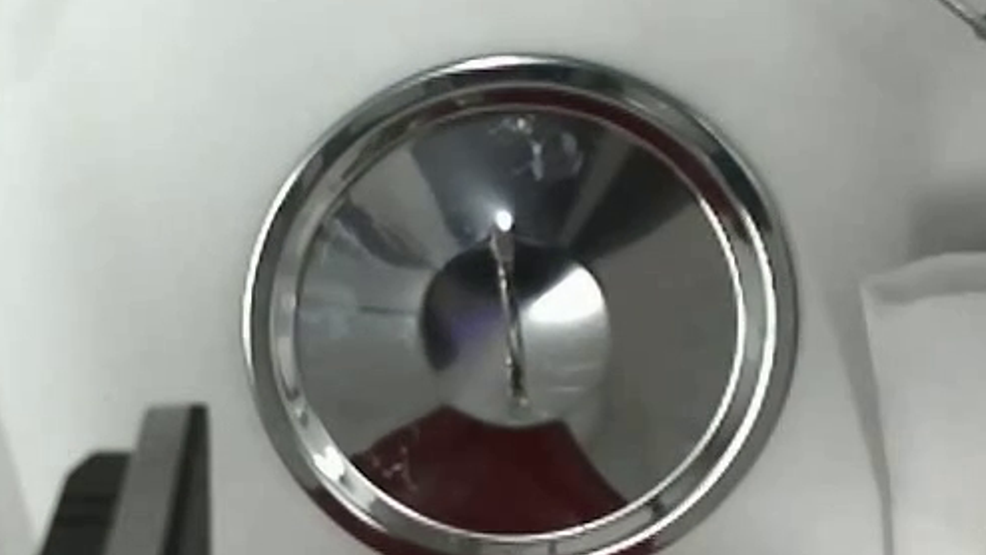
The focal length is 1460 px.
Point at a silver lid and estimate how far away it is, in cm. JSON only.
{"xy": [523, 272], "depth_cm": 26.6}
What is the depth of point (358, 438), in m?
0.272
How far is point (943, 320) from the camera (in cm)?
22.8
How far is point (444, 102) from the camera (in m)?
0.262
